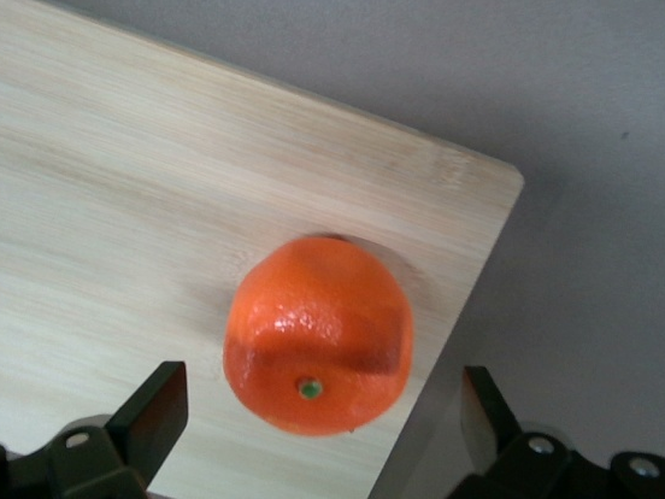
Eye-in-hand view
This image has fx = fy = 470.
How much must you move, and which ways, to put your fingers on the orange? Seen from the gripper's frame, the fingertips reach the orange by moving 2 millimetres to the left, 13 millimetres up and 1 millimetre back.
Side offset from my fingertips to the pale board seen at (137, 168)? Seen from the wrist camera, the pale board is offset from the fingertips by 82 millimetres to the left.
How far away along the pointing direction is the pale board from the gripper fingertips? To be level with the pale board, the gripper must still advance 40 millimetres.
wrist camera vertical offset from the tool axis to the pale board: Looking through the wrist camera, the vertical separation between the gripper's forward line and the pale board is 79 millimetres up.
